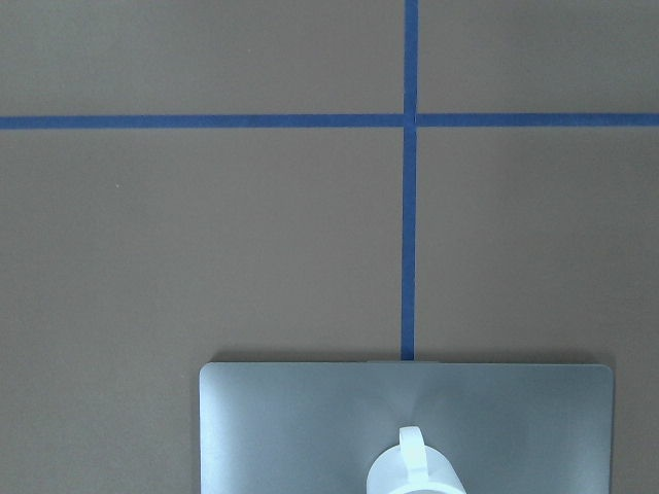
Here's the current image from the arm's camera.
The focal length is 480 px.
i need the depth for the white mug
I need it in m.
0.308
